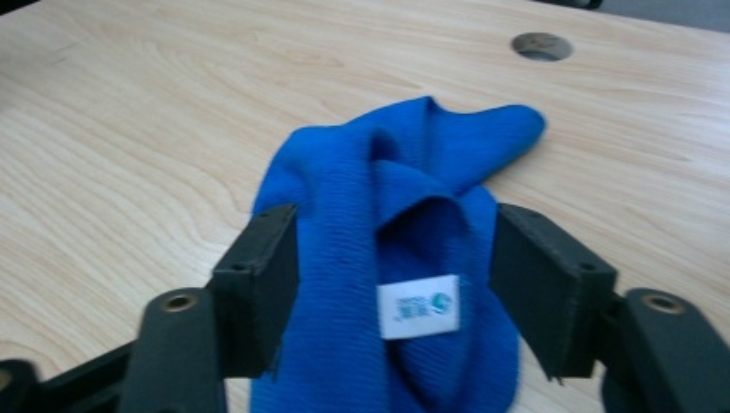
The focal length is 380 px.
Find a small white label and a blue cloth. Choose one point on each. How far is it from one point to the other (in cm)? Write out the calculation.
Small white label: at (417, 303), depth ≈ 14.4 cm
Blue cloth: at (381, 176), depth ≈ 17.1 cm
Offset in the image plane ≈ 5.3 cm
Depth offset = 17.1 - 14.4 = 2.7 cm
Distance = sqrt(offset in the image plane^2 + depth offset^2) = sqrt(5.3^2 + 2.7^2) = 5.9 cm
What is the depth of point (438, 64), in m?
0.308
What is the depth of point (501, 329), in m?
0.160
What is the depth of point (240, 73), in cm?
31.7
